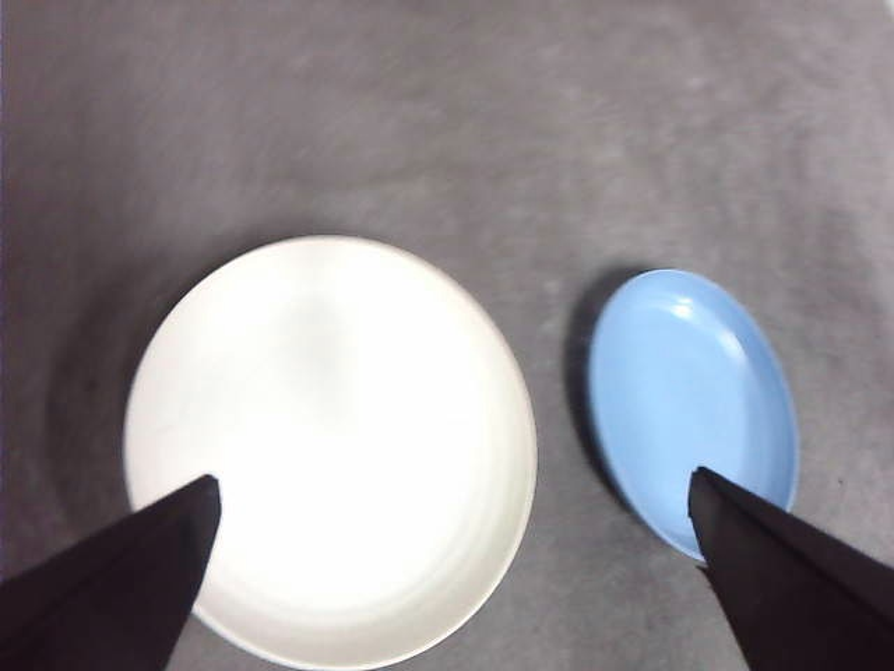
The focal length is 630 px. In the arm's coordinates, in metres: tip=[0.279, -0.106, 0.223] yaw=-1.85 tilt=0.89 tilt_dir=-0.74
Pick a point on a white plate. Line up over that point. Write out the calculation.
White plate: pixel (331, 445)
Spot straight below the gripper: (244, 560)
Error right in the image ~ 0.035 m
Error up in the image ~ 0.055 m
Image right, in the arm's axes = (cos(yaw), sin(yaw)) = (cos(-1.85), sin(-1.85)) = (-0.276, -0.961)
Image up, in the arm's axes = (-sin(yaw), cos(yaw)) = (0.961, -0.276)
Move = error right * image right + error up * image up = 0.035 * (-0.276, -0.961) + 0.055 * (0.961, -0.276) = (0.043, -0.049) m
Goal = tip + move = (0.279, -0.106) + (0.043, -0.049) = (0.322, -0.155) m
Distance to move = sqrt(0.043**2 + (-0.049)**2) = 0.065 m
Already lined up (within 0.02 m)? 0.065 >= 0.02, so no
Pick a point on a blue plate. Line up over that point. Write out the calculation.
Blue plate: pixel (690, 406)
Spot straight below the gripper: (244, 560)
Error right in the image ~ 0.298 m
Error up in the image ~ 0.114 m
Image right, in the arm's axes = (cos(yaw), sin(yaw)) = (cos(-1.85), sin(-1.85)) = (-0.276, -0.961)
Image up, in the arm's axes = (-sin(yaw), cos(yaw)) = (0.961, -0.276)
Move = error right * image right + error up * image up = 0.298 * (-0.276, -0.961) + 0.114 * (0.961, -0.276) = (0.027, -0.318) m
Goal = tip + move = (0.279, -0.106) + (0.027, -0.318) = (0.306, -0.424) m
Distance to move = sqrt(0.027**2 + (-0.318)**2) = 0.319 m
Already lined up (within 0.02 m)? 0.319 >= 0.02, so no
